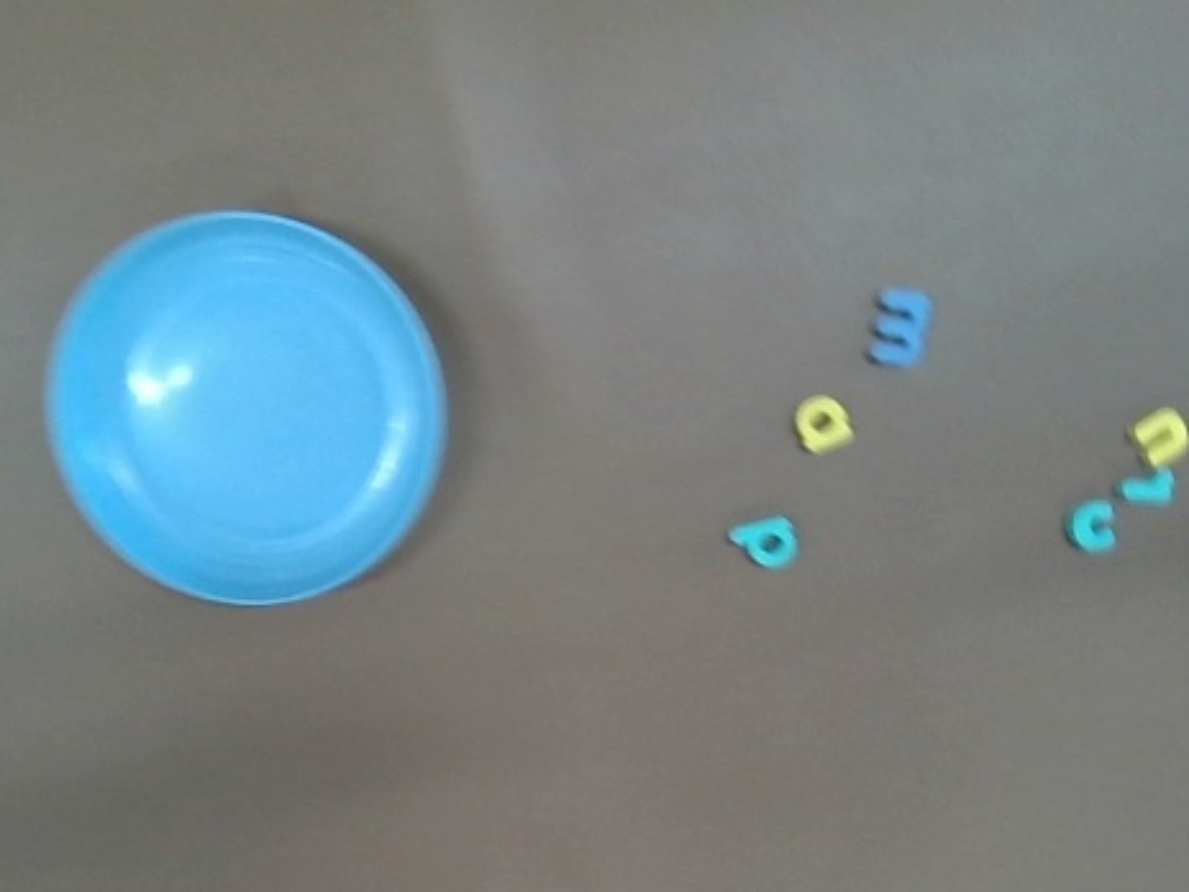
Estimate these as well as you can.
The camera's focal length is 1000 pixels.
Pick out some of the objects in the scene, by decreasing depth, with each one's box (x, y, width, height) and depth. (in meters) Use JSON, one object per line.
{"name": "yellow letter", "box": [794, 395, 59, 59], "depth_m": 0.524}
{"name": "yellow letter", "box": [1128, 408, 61, 61], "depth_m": 0.520}
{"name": "blue plate", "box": [46, 213, 400, 392], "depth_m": 0.518}

